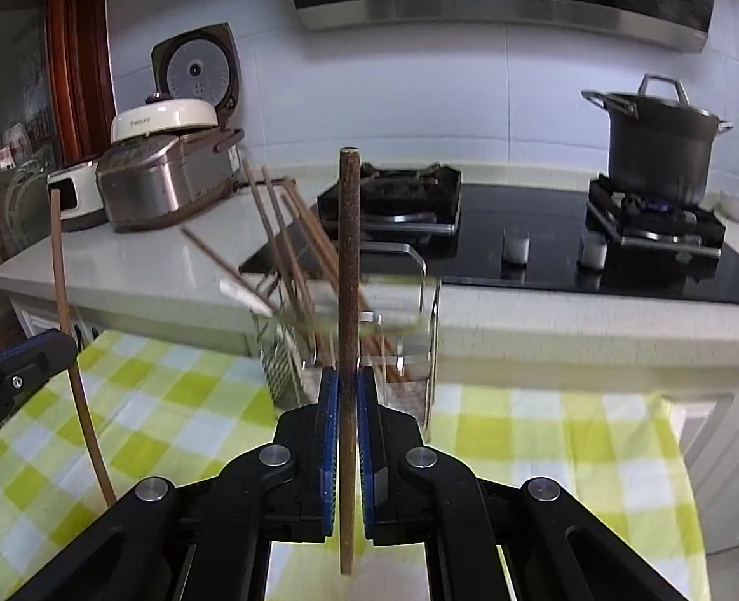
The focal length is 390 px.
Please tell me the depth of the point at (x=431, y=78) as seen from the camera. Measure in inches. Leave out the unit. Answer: 30.5
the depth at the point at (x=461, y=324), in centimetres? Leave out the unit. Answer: 36.9
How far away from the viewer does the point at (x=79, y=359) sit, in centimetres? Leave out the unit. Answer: 49.4
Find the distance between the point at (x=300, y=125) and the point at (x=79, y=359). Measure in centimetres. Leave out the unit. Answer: 73.3
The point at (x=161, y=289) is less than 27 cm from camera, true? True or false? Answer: false
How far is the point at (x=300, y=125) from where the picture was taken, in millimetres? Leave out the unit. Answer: 902
